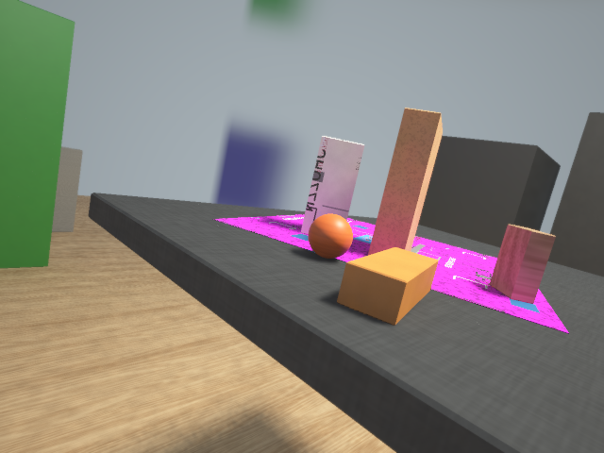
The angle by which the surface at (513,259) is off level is 90°.
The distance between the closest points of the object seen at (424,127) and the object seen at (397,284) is 0.059 metres.
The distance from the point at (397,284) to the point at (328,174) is 0.231 metres.
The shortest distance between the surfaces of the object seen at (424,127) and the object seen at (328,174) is 0.038 metres.
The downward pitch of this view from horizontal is 9°.
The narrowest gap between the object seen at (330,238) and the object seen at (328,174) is 0.074 metres.
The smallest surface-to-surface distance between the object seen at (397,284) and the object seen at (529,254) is 0.087 metres.
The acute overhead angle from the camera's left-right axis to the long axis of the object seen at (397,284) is 60°.
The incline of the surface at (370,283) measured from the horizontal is 90°.
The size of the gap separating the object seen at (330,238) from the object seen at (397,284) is 0.035 metres.
